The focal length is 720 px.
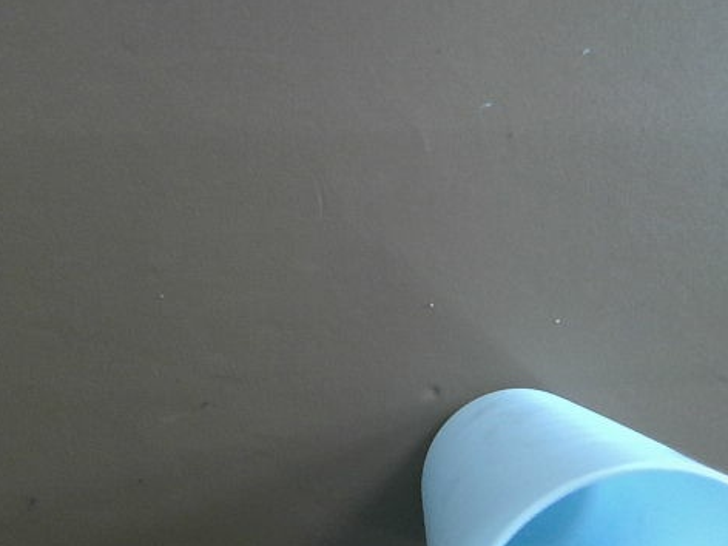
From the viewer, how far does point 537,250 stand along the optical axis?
21.6cm

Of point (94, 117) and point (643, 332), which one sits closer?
point (94, 117)

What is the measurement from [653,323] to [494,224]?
5.9cm

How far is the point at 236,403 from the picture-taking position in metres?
0.212

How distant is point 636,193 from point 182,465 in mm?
158

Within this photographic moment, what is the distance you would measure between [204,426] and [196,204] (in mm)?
65

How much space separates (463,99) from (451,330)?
0.225 feet

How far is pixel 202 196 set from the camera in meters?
0.204

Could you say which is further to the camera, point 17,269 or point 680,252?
point 680,252

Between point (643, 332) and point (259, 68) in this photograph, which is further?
point (643, 332)

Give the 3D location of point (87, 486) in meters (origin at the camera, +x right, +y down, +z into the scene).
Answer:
(-0.080, 0.062, 0.210)

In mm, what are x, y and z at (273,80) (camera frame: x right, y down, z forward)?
(-26, -55, 202)

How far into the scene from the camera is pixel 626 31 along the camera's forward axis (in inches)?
8.34

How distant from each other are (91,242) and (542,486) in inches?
5.33

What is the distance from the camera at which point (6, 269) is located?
7.90 inches

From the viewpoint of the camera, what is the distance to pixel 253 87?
0.663 ft

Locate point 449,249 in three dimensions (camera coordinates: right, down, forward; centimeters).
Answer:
(2.5, -0.7, 21.3)

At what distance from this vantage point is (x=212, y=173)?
204mm

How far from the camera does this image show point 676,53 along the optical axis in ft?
0.702

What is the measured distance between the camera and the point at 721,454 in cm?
23.0

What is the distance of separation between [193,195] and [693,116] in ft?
0.497
